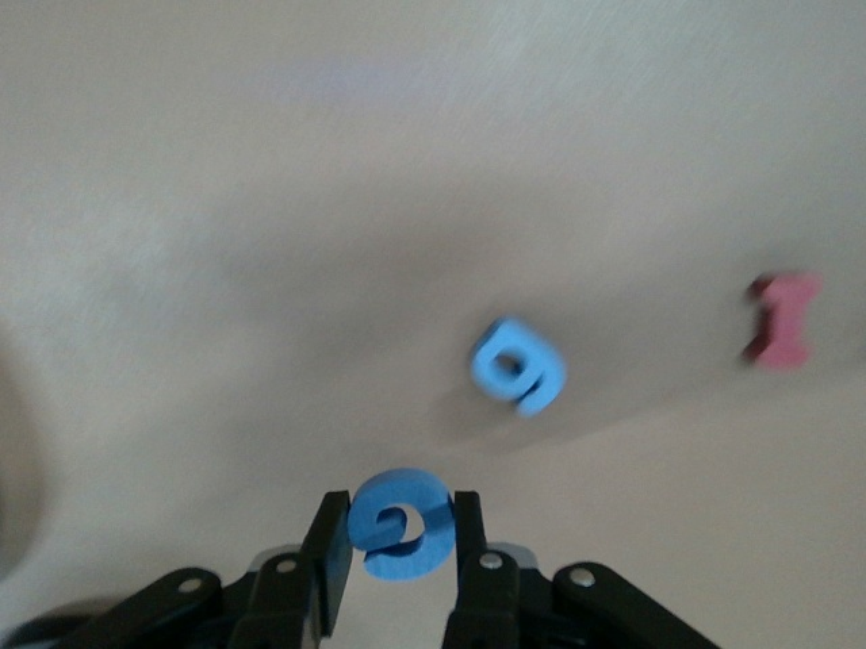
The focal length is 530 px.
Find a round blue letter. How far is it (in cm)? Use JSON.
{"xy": [401, 526], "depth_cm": 14.5}
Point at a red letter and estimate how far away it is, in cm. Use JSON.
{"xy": [785, 319], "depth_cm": 17.3}
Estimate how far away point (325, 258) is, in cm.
18.2
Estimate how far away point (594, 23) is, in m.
0.15
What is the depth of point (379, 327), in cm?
18.9
